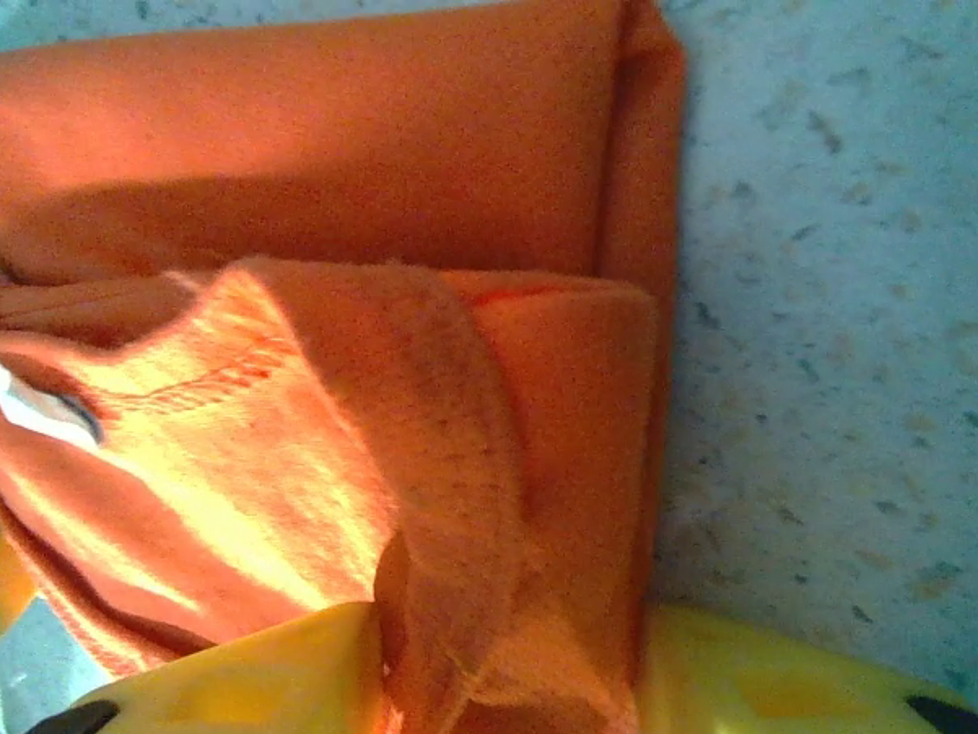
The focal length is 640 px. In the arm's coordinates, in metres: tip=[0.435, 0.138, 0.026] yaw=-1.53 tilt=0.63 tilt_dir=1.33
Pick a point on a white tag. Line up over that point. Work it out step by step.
White tag: pixel (36, 409)
Going straight down, the gripper lands at: (504, 633)
Gap right in the image ≈ -0.070 m
Gap up in the image ≈ 0.031 m
Image right, in the arm's axes = (cos(yaw), sin(yaw)) = (cos(-1.53), sin(-1.53)) = (0.041, -0.999)
Image up, in the arm's axes = (-sin(yaw), cos(yaw)) = (0.999, 0.041)
Move = gap right × image right + gap up × image up = -0.070 × (0.041, -0.999) + 0.031 × (0.999, 0.041) = (0.028, 0.071) m
Goal = tip + move = (0.435, 0.138) + (0.028, 0.071) = (0.463, 0.209) m
Distance to move = √(0.028² + 0.071²) = 0.076 m
Already lined up (within 0.02 m)? 0.076 ≥ 0.02, so no
